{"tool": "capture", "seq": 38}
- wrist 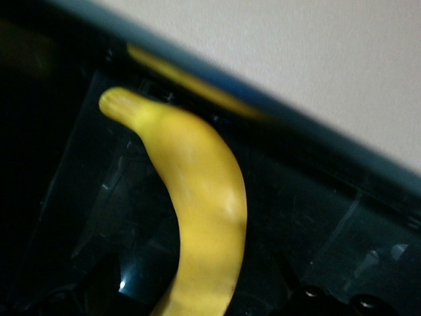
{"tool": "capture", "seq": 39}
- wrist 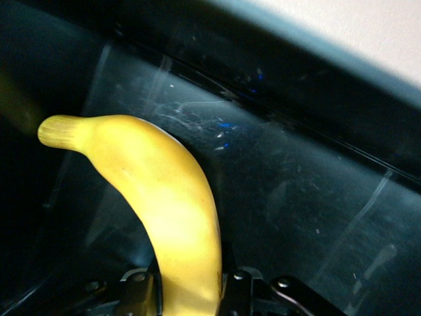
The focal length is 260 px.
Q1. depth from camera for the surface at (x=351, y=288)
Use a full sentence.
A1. Seen from the camera, the surface at (x=351, y=288) lies at a depth of 0.170 metres.

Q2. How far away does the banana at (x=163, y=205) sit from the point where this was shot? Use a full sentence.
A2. As far as I can tell, the banana at (x=163, y=205) is 0.123 metres from the camera.

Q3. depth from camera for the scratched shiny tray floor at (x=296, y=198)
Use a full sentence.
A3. The scratched shiny tray floor at (x=296, y=198) sits 0.161 metres from the camera.

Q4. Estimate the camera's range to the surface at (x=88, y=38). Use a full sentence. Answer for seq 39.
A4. The estimated depth of the surface at (x=88, y=38) from the camera is 0.142 metres.

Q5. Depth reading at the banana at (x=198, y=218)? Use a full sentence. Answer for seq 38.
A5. The camera sees the banana at (x=198, y=218) at a depth of 0.116 metres.

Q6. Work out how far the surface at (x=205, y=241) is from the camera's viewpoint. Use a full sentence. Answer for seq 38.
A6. As far as I can tell, the surface at (x=205, y=241) is 0.118 metres from the camera.

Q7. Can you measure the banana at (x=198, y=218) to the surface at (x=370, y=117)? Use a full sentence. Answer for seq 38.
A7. As the crow flies, the banana at (x=198, y=218) to the surface at (x=370, y=117) is 0.113 metres.

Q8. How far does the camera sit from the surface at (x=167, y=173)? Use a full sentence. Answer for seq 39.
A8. In camera coordinates, the surface at (x=167, y=173) has a depth of 0.122 metres.

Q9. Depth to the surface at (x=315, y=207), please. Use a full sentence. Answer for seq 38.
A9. The depth at the surface at (x=315, y=207) is 0.154 metres.

